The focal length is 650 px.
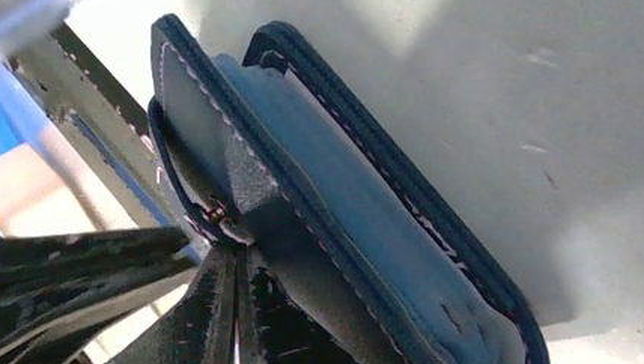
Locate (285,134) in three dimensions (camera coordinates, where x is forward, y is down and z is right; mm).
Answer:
(101, -7, -6)

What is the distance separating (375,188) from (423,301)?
0.02 m

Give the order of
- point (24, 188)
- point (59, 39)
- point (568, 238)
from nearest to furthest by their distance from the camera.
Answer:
point (568, 238) < point (59, 39) < point (24, 188)

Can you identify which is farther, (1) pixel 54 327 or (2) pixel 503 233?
(1) pixel 54 327

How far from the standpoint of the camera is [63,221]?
0.47 m

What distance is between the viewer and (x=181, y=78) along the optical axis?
0.10 metres

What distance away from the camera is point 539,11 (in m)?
0.07

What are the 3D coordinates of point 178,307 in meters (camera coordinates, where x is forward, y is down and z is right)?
(0.098, 0.019, -0.022)

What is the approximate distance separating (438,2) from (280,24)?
0.03 meters

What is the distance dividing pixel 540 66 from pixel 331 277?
0.04 meters

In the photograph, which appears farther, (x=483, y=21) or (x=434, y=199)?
(x=434, y=199)

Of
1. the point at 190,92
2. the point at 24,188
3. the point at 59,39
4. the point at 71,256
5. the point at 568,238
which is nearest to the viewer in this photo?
the point at 568,238

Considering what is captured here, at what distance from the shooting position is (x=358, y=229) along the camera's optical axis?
97mm

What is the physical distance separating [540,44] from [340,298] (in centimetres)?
4.8

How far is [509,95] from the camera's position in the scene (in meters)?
0.07

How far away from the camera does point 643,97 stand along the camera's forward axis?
0.206 feet

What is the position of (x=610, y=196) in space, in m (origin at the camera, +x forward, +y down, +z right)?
(0.074, 0.002, 0.031)

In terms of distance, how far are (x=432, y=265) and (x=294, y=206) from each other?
0.02 m

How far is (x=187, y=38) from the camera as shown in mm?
100

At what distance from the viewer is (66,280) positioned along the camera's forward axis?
0.13 m

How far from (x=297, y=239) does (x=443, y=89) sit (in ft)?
0.11

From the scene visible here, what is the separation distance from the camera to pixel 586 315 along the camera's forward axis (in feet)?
0.30
